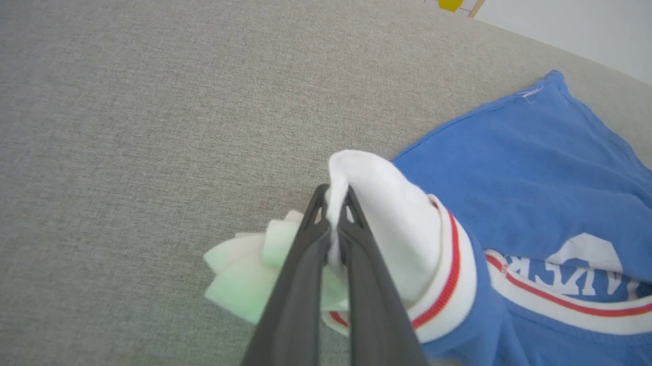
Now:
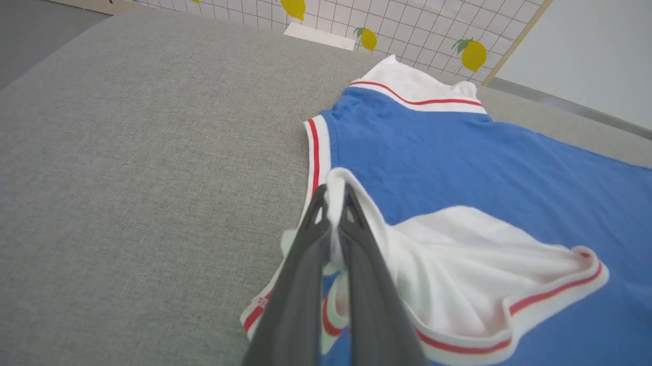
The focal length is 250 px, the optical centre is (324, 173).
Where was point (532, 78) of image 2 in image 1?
[515, 21]
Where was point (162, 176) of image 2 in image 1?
[46, 92]
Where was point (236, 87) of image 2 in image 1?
out of view
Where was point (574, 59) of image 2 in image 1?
out of view
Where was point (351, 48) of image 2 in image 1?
out of view
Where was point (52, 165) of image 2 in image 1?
out of view
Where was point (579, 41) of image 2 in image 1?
out of view
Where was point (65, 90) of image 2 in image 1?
out of view
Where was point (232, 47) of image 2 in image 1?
out of view
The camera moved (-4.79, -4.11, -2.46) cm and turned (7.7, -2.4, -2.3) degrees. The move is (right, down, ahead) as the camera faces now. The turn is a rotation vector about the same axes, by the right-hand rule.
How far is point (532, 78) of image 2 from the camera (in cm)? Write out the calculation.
In image 1: (515, 21)
Lens distortion: too large to triangulate
Depth by eye ≈ 95.5 cm
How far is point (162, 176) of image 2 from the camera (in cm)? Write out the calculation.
In image 1: (46, 92)
Lens distortion: too large to triangulate
Depth by eye ≈ 19.2 cm
